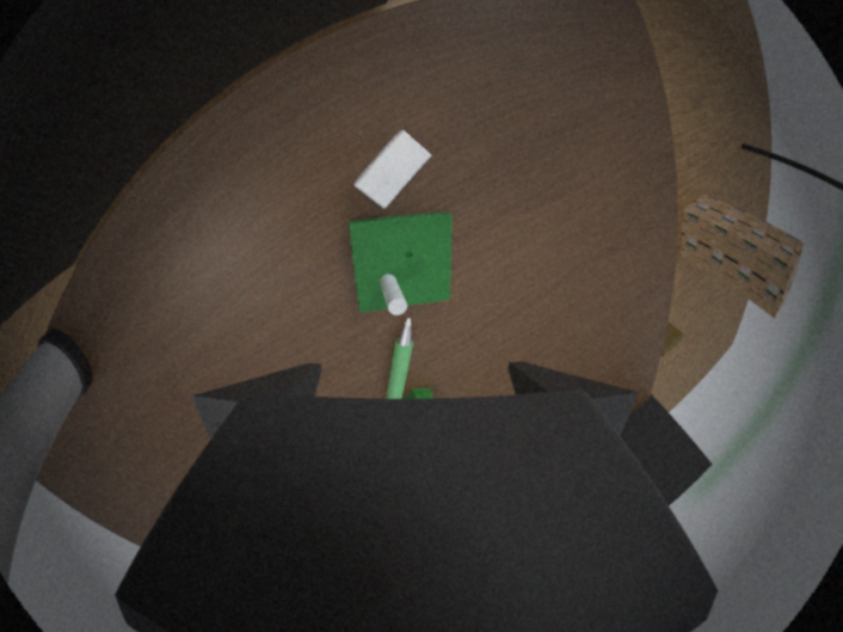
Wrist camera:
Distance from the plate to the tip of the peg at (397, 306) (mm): 41mm
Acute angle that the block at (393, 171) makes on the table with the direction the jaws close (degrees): 48 deg
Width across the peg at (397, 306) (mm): 13mm
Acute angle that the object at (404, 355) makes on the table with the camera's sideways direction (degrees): 79 deg
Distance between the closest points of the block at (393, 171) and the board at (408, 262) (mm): 9mm
